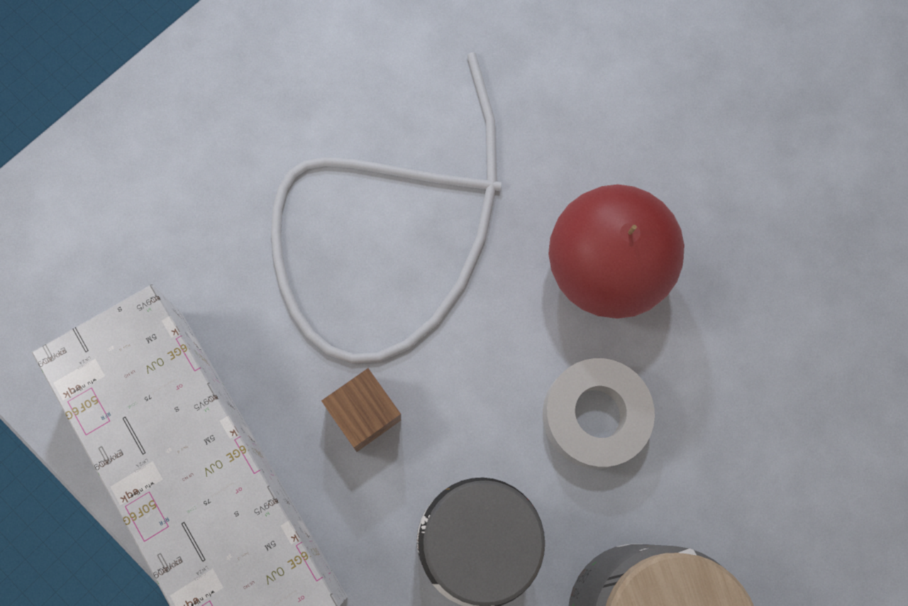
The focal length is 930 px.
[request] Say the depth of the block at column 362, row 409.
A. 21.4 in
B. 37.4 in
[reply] A
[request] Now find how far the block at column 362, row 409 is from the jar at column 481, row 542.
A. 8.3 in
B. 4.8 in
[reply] B
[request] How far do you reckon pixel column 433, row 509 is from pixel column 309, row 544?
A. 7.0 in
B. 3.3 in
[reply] B
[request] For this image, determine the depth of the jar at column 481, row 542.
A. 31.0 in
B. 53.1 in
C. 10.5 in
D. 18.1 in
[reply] D
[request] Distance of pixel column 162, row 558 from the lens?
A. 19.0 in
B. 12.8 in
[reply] A
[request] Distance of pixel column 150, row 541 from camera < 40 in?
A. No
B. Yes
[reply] B
